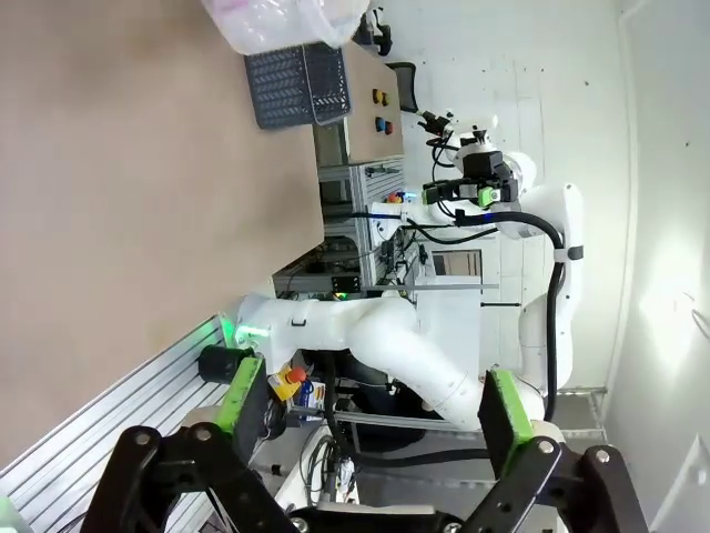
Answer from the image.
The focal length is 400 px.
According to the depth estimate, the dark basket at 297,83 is 0.676 m from the camera.
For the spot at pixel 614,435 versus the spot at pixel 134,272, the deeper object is the spot at pixel 614,435.
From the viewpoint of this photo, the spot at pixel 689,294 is 1.871 m away.
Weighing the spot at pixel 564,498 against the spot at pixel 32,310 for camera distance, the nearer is the spot at pixel 564,498.
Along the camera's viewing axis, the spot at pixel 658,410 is 2.146 m out.
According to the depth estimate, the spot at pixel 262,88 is 0.704 m from the camera.
